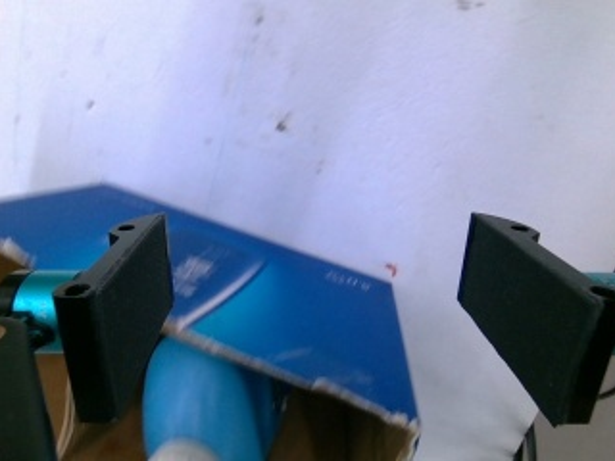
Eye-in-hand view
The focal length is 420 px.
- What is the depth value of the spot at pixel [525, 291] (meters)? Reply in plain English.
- The distance from the camera to the spot at pixel [525, 291] comes out to 0.087 meters.
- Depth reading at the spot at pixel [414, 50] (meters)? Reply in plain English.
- The depth of the spot at pixel [414, 50] is 0.291 meters.
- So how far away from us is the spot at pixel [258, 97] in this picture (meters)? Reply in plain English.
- In camera coordinates, the spot at pixel [258, 97] has a depth of 0.307 meters.
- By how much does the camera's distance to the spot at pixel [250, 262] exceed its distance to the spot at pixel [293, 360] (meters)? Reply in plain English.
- How much farther the spot at pixel [250, 262] is than the spot at pixel [293, 360] from the camera: 0.092 meters.
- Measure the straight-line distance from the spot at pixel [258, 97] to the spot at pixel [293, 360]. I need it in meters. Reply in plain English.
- Taking depth into account, the spot at pixel [258, 97] and the spot at pixel [293, 360] are 0.202 meters apart.
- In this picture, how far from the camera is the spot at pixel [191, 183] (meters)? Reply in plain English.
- The camera depth at the spot at pixel [191, 183] is 0.326 meters.
